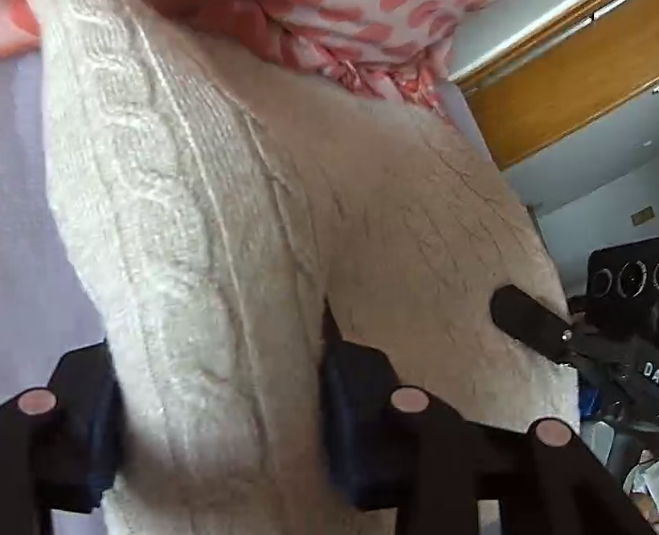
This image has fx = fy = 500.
Quick one: depth of pixel (129, 448)?
(1) 8.4 cm
(2) 14.2 cm
-> 1
In this picture, how far from the camera is pixel (446, 90)?
(1) 58.1 cm
(2) 98.3 cm
-> 1
what depth is pixel (10, 107) at
(1) 9.4 cm
(2) 13.4 cm
-> 2
